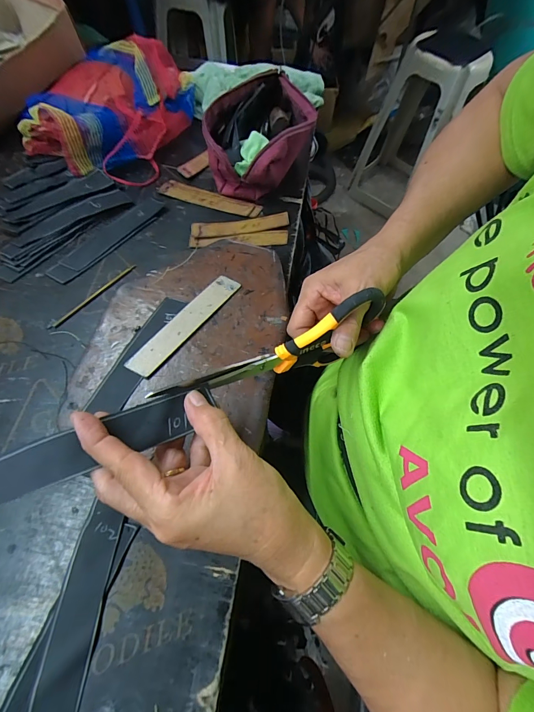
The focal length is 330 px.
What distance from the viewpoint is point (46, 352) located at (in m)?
0.32

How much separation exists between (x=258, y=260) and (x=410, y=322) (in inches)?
7.14

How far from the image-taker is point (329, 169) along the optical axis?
1.53 m

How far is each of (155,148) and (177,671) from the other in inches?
21.65

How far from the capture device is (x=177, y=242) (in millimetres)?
393

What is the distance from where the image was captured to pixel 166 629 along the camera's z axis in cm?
22.5

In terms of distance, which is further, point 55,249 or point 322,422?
point 55,249

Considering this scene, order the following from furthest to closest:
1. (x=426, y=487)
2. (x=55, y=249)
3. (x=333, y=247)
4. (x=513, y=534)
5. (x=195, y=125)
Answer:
(x=333, y=247)
(x=195, y=125)
(x=55, y=249)
(x=426, y=487)
(x=513, y=534)

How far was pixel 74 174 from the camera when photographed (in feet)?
1.38

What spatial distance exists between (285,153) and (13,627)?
0.51 m

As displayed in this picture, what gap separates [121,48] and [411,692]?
2.646 feet

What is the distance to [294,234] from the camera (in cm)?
40.9

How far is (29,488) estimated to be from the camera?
18.6 cm

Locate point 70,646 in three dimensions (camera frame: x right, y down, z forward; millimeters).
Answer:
(-128, 190, 215)

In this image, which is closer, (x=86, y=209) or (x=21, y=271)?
(x=21, y=271)

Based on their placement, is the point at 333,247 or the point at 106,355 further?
the point at 333,247

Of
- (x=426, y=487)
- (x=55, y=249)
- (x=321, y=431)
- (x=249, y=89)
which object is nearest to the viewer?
(x=426, y=487)

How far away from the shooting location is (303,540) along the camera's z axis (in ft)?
0.64

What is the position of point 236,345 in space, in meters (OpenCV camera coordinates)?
(-0.029, -0.010, 0.311)

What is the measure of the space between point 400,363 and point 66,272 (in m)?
0.36

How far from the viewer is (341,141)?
156.5cm

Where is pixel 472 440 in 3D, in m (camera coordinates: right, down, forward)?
(0.107, 0.044, 0.171)

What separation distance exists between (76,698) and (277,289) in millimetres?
342
